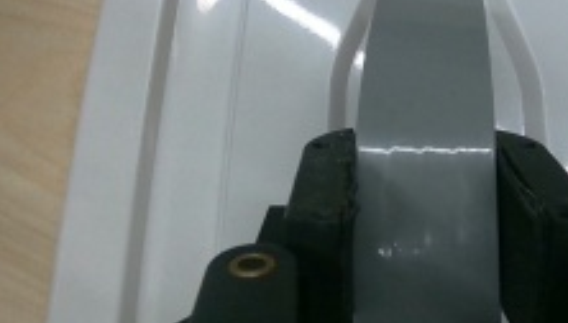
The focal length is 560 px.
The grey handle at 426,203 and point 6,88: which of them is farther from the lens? point 6,88
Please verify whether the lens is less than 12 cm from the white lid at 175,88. No.
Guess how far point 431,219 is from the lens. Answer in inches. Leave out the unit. 3.4
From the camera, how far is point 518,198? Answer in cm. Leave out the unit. 7.7
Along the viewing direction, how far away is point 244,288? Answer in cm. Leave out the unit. 6.7
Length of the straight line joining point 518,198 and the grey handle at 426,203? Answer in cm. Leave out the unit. 1.5
